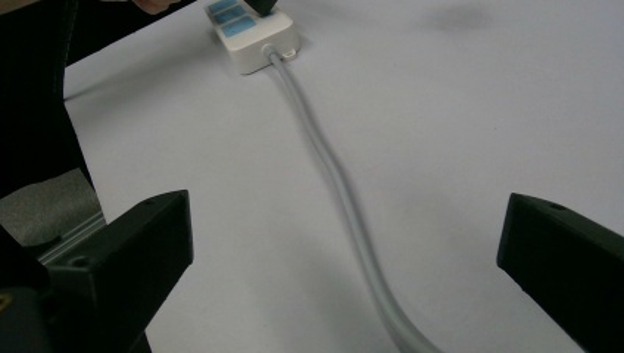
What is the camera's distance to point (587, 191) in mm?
164

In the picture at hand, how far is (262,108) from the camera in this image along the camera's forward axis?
0.281 m

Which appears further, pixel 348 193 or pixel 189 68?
pixel 189 68

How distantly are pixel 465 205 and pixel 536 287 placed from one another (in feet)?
0.327

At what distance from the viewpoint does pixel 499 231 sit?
16.3 centimetres

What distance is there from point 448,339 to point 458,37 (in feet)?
0.779

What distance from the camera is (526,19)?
10.22 inches

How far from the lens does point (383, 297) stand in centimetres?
15.6

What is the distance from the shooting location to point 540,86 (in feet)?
0.704

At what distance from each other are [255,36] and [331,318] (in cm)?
26.0

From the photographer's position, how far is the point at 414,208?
184 millimetres

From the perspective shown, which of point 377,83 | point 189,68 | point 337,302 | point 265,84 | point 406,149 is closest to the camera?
point 337,302

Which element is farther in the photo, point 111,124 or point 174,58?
point 174,58

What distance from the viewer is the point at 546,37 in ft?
0.791

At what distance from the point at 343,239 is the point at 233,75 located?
0.731 feet

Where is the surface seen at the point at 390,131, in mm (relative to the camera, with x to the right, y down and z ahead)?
(56, -31, 225)

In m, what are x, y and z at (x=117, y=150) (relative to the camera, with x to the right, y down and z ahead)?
(-0.184, -0.024, 0.301)

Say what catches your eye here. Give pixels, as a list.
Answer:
- grey cable (337, 177)
